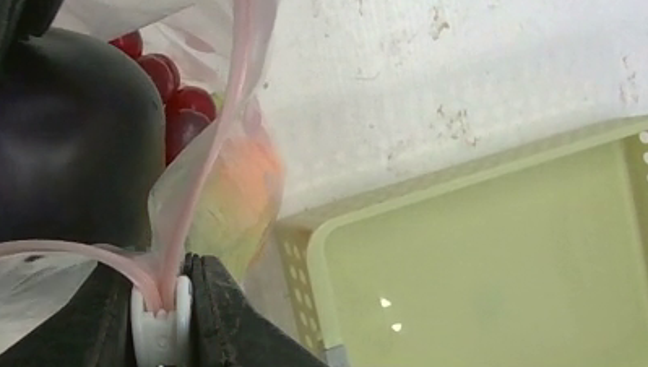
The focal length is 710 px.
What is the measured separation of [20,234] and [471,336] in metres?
0.411

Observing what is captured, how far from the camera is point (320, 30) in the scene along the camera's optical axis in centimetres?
45.1

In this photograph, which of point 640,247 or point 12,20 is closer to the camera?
point 12,20

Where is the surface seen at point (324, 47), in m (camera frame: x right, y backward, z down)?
(-0.002, -0.453, -0.086)

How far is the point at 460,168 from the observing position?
1.617ft

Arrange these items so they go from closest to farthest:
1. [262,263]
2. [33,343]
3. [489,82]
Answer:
[33,343] → [262,263] → [489,82]

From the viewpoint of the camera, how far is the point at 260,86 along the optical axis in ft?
1.430

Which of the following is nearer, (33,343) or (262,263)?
(33,343)

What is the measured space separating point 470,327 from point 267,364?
444 mm

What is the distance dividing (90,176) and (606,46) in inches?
18.72

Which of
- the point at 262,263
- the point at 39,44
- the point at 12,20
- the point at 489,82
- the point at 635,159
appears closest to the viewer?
the point at 12,20

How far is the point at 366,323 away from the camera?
1.559 ft

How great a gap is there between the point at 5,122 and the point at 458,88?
39.0cm

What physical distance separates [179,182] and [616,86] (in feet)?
1.582

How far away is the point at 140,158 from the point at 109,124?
1.1 cm

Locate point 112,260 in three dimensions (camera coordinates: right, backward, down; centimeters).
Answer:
(-3.6, -11.8, 1.3)

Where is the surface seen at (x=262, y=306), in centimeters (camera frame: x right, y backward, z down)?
(-4.0, -44.2, 7.6)

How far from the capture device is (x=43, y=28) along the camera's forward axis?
14.5 cm

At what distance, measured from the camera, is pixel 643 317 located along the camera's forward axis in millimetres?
569

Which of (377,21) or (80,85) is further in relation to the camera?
(377,21)

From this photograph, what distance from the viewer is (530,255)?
1.724ft

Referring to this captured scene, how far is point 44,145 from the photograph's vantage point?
143 millimetres

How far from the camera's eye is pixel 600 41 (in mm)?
542
